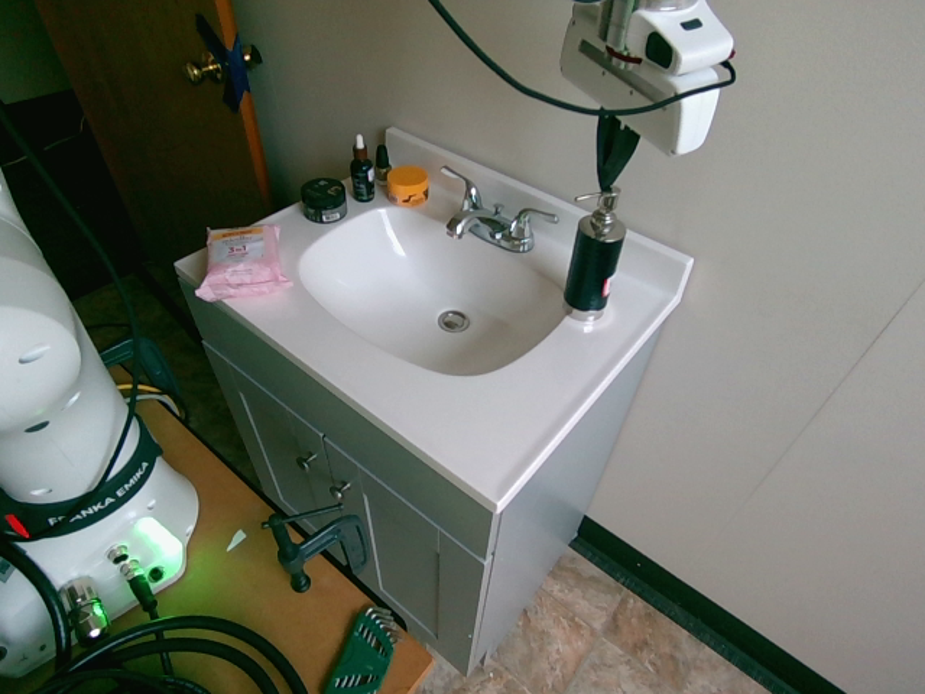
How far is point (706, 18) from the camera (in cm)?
49.7
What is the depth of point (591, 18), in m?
0.575
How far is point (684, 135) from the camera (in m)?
0.525
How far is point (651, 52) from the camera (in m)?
0.504
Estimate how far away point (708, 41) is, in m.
0.485
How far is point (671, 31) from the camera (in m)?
0.484
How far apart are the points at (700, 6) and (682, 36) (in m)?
0.047
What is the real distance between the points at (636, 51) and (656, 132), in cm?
7.7
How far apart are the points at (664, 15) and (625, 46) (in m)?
0.050
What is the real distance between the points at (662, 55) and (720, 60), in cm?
5.0
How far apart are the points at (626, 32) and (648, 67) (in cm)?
3.6
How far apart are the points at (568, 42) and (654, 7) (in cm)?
14.4
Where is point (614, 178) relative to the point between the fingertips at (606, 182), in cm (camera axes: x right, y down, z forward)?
0.7, -0.1, -1.4
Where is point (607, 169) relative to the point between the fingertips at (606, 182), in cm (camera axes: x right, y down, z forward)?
-0.6, -0.7, -2.9
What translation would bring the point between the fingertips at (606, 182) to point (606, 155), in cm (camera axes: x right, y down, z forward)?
-0.9, -2.1, -3.5
